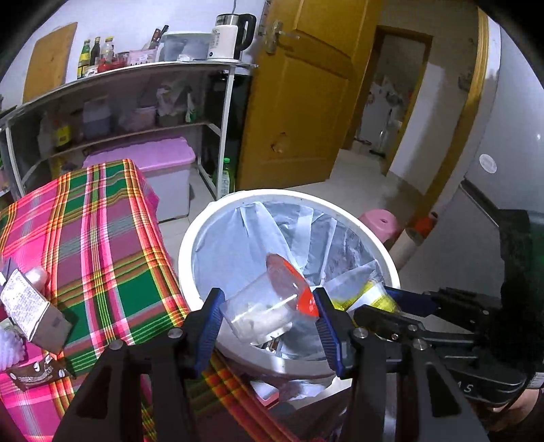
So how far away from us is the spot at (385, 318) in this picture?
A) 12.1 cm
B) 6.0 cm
A
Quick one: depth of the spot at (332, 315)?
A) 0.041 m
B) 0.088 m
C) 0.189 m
B
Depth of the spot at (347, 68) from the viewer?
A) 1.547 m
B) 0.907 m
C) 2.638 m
B
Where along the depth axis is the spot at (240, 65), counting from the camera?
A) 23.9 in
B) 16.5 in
A
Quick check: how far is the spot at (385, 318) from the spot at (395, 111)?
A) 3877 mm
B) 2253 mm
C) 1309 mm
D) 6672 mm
A
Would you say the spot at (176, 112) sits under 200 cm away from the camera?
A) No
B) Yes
B
